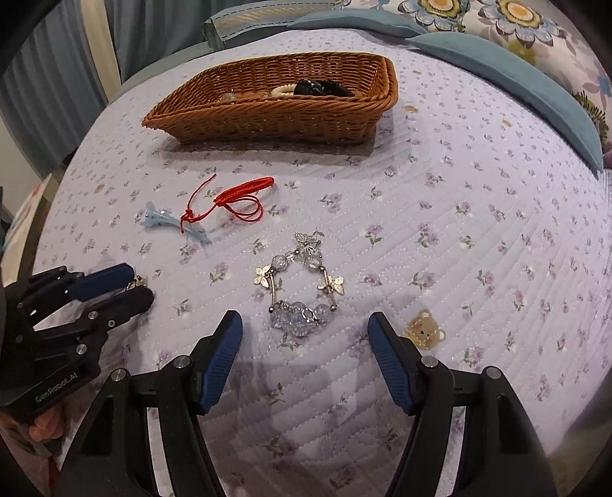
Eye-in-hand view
**Question:** If you stretched a string from the point at (227, 417) straight to the point at (303, 188), how long would it be?
**Answer:** 16.6 cm

**Question:** Taking 40 cm as the threshold, is the point at (303, 188) beyond it from the camera?
**Answer:** Nope

**Question:** Camera-wise, the point at (347, 391) or the point at (386, 122), which is closer?
**Answer:** The point at (347, 391)

